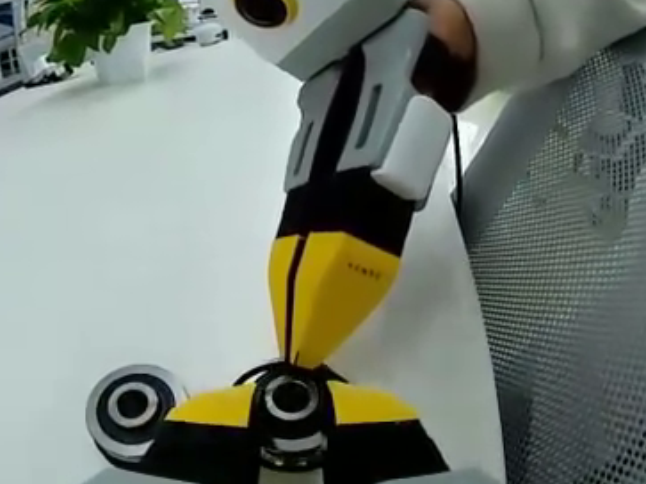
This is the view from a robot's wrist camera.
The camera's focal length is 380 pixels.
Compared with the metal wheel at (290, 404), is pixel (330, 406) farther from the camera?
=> no
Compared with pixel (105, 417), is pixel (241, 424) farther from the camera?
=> no
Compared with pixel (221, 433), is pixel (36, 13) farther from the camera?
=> yes
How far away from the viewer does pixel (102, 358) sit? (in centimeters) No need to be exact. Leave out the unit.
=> 15
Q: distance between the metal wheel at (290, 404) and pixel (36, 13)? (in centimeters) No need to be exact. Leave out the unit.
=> 86
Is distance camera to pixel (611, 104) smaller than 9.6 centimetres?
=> no
